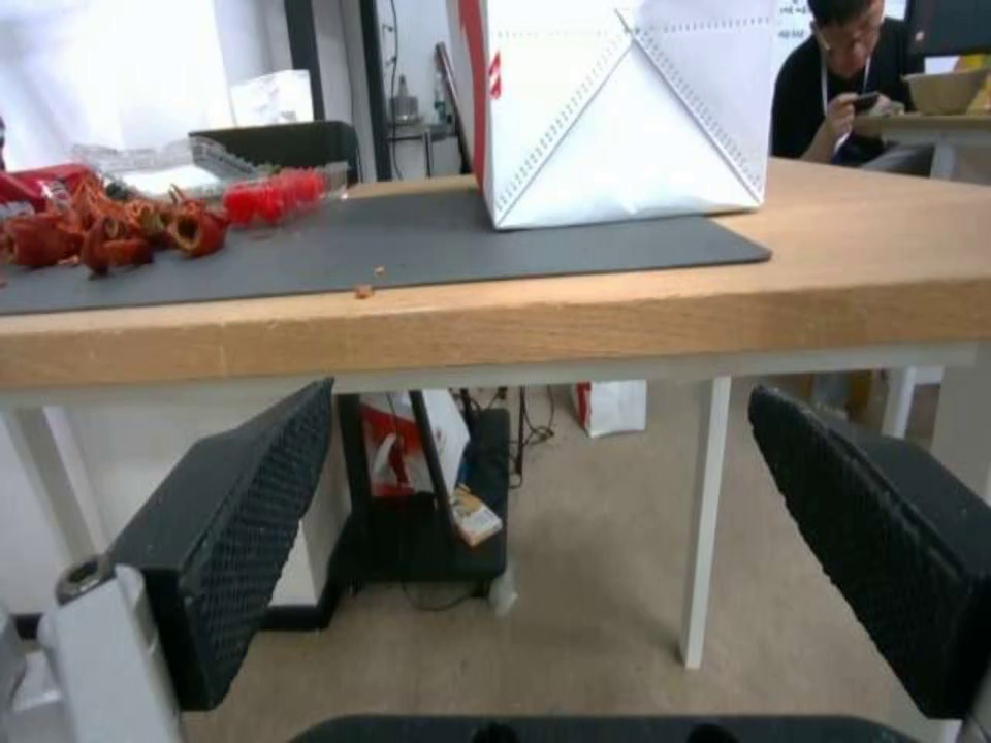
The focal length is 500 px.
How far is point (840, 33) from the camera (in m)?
1.461
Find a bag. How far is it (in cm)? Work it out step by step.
Pixel: (610, 406)
Edges: (577, 410), (647, 408)
Size in pixels = sqrt((647 - 577)^2 + (410 - 408)^2) = 70 px
Physical size: about 24.7 cm
Distance from the camera = focal length * physical size / size in pixels = 500 * 24.7 / 70 = 176.4 cm
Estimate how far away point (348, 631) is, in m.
1.137
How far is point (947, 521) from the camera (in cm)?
7.3
